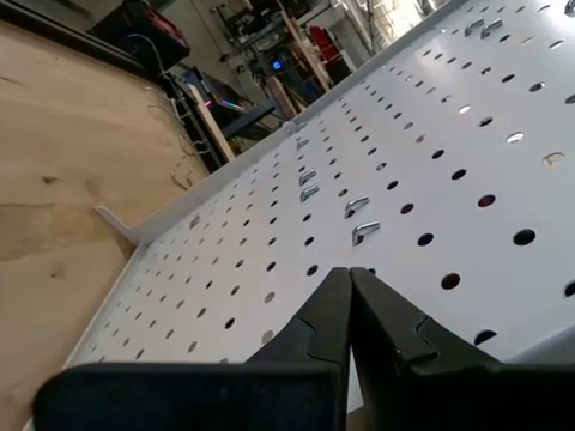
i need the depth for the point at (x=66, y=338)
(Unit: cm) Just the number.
32.2
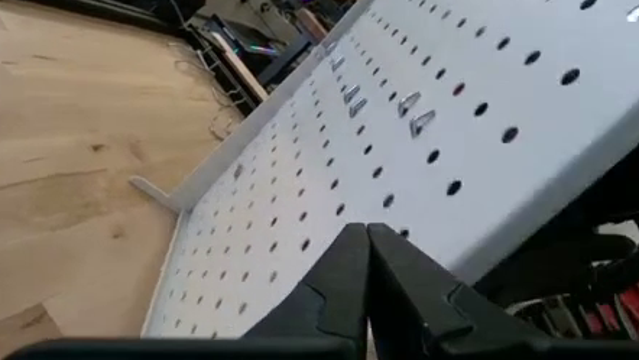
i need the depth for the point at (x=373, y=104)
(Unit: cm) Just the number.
26.0
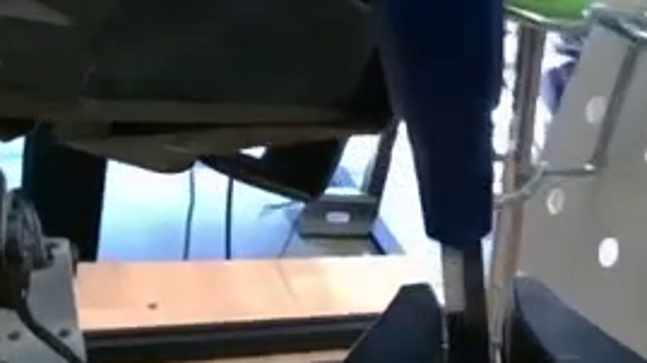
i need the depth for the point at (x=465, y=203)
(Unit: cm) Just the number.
7.7
